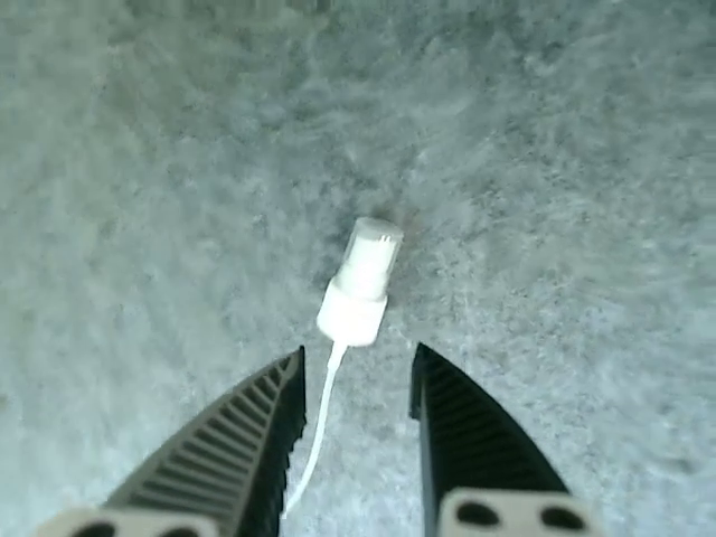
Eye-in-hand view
> I'm wondering how far the point at x=418, y=152 is from the thin tube at x=321, y=420. (in m) Answer in JSON.
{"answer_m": 0.123}
> What is the Euclidean distance between the desk at x=135, y=167 and the point at x=276, y=314 in m? Answer in JSON.
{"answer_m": 0.077}
> What's the depth of the desk at x=135, y=167 in this frame in m? Answer in JSON.
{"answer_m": 0.189}
> Distance from camera to the point at x=473, y=402 minus distance to the point at x=231, y=496: what is it in m? Answer in JSON.
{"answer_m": 0.022}
> i need the depth for the thin tube at x=321, y=420
(in m) Answer in JSON.
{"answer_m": 0.222}
> Can you measure the point at x=257, y=344 to the point at x=231, y=496 in m? Answer in JSON.
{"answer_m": 0.136}
> How far off is the point at x=276, y=314 from whoever took this picture in m? Answer in JSON.
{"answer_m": 0.207}
> Judging from the image, how far is the point at x=348, y=367 from the point at x=473, y=402 in m? Answer in JSON.
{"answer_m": 0.112}
